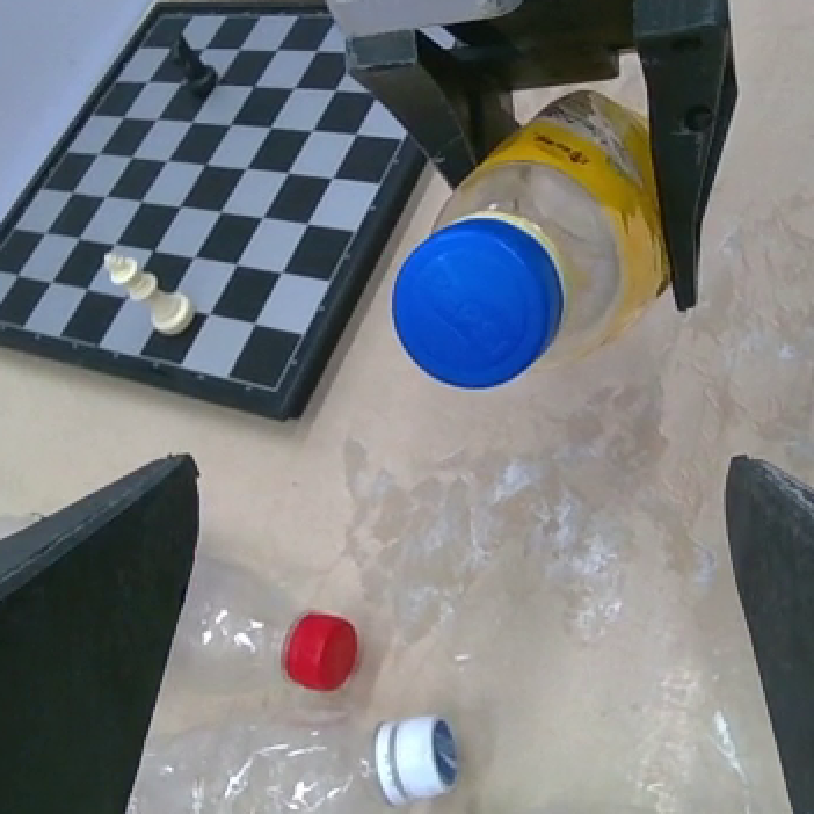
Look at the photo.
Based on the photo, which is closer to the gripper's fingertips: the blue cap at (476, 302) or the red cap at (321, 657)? blue cap
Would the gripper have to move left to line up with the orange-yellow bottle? no
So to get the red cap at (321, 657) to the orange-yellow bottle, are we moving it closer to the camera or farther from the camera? closer
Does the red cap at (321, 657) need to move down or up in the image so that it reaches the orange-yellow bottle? up
